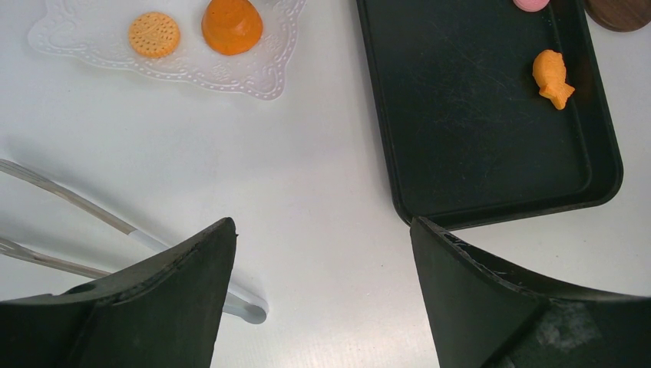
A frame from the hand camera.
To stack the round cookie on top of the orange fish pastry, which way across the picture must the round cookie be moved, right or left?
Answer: Right.
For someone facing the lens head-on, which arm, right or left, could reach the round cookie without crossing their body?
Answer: Right.
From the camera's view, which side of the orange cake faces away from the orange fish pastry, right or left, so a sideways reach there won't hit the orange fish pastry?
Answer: Left.
